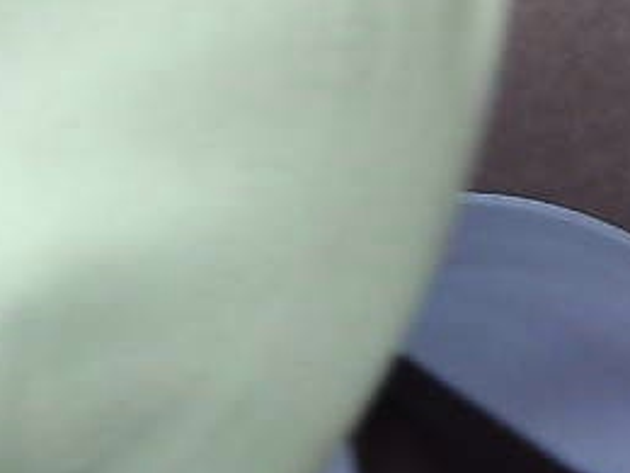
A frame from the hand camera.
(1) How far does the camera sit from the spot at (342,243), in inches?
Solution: 4.9 inches.
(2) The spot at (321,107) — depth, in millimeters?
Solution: 130 millimeters.
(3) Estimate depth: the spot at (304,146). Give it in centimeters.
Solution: 13.1 centimeters.
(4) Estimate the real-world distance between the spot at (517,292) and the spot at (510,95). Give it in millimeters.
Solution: 56 millimeters.
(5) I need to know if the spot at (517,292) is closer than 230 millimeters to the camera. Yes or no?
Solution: No.
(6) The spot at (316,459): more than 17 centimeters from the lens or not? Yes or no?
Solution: No.
